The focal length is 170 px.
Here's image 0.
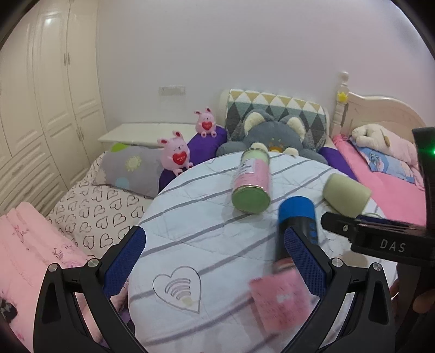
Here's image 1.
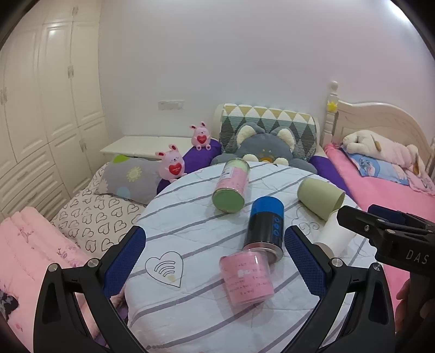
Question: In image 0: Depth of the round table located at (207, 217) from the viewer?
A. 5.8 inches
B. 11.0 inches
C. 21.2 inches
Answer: B

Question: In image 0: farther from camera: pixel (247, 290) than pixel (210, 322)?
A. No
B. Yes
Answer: B

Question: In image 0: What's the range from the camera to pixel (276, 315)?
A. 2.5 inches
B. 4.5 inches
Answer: B

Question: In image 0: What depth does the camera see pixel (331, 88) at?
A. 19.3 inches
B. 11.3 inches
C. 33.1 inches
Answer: C

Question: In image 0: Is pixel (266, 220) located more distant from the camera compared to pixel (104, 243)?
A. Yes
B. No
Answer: B

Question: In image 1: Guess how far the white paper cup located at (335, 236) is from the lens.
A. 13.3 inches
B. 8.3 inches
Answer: B

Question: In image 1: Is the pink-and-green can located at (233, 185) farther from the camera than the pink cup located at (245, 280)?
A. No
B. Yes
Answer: B

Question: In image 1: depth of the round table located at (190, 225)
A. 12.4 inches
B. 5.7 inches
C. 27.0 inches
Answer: A

